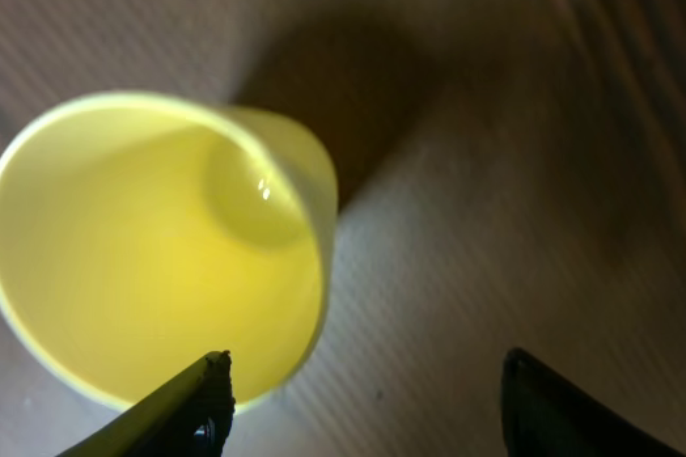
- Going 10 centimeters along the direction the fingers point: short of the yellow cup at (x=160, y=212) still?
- No.
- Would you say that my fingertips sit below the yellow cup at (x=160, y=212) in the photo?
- Yes.
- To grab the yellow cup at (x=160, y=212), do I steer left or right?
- Left.
